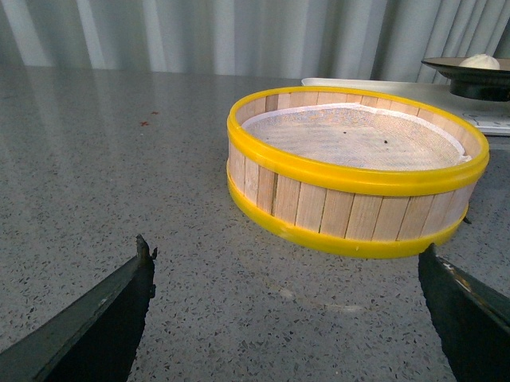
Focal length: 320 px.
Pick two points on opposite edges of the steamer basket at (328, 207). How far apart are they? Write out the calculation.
Real span ≈ 18.0 cm
Edge pixels: (229, 155), (473, 189)
Span in the image = sqrt((473 - 229)^2 + (189 - 155)^2) = 246 px
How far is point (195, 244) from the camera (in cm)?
22.6
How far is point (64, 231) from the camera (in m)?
0.233
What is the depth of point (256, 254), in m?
0.221
